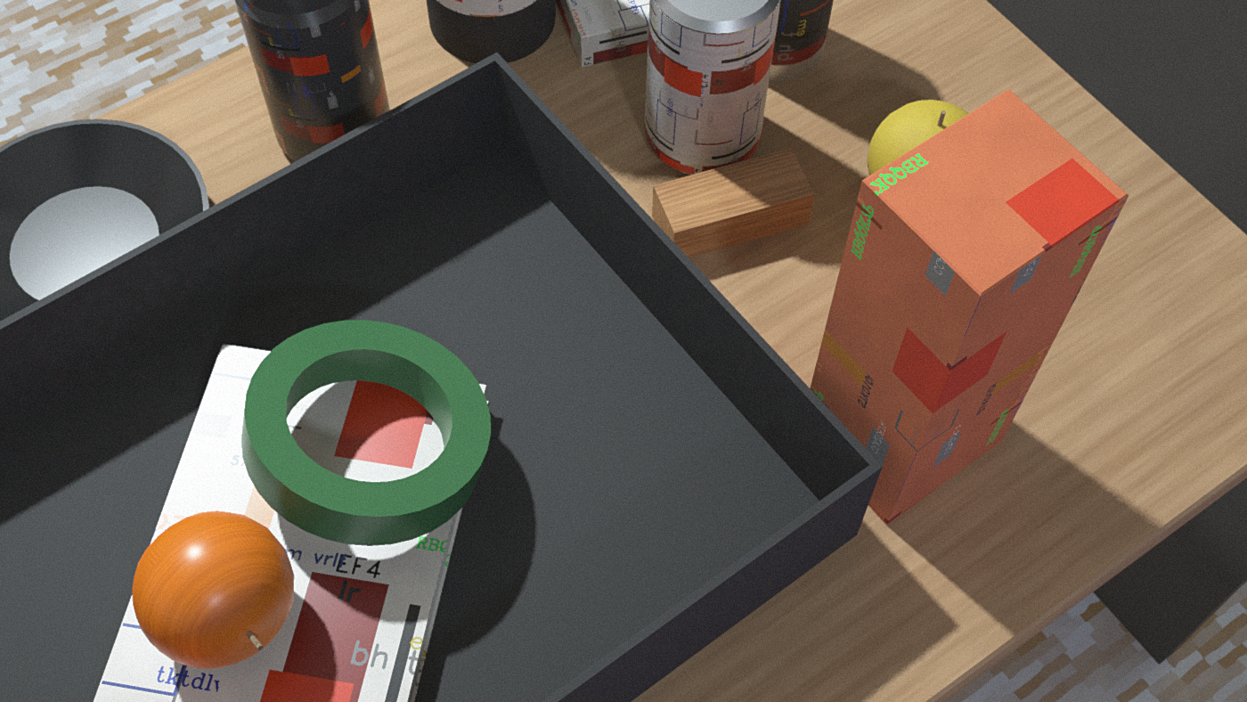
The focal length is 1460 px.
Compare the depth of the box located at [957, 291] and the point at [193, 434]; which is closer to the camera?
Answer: The box located at [957, 291].
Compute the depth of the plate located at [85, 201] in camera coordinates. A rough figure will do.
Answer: 80 centimeters.
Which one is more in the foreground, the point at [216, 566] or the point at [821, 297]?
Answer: The point at [216, 566].
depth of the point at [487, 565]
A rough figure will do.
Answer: 69 centimeters.
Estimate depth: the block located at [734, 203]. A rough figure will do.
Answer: 77 centimeters.
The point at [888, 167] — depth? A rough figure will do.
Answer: 56 centimeters.
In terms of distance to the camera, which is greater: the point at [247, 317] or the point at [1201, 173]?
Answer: The point at [1201, 173].
